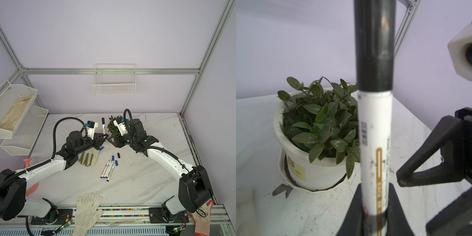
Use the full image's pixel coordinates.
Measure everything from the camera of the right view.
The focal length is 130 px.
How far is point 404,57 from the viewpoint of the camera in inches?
25.72

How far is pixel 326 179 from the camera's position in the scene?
0.828 ft

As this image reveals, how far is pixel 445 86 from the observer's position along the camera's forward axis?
0.536 m

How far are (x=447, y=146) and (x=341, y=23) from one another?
1.566ft

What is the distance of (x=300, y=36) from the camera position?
408 mm

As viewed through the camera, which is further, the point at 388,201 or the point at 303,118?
the point at 303,118

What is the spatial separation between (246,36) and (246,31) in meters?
0.011

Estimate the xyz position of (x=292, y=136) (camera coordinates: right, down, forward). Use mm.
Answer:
(-86, 24, 209)

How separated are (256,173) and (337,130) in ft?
0.650

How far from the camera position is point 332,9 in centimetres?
41.0

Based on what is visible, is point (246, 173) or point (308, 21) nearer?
point (246, 173)

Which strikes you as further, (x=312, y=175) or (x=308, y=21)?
(x=308, y=21)

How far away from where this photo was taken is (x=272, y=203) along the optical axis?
266mm

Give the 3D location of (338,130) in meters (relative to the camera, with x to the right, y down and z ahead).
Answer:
(-0.022, 0.018, 0.212)

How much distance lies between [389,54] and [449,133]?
11.0 centimetres

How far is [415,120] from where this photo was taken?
592 millimetres

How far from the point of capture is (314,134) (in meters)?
0.175
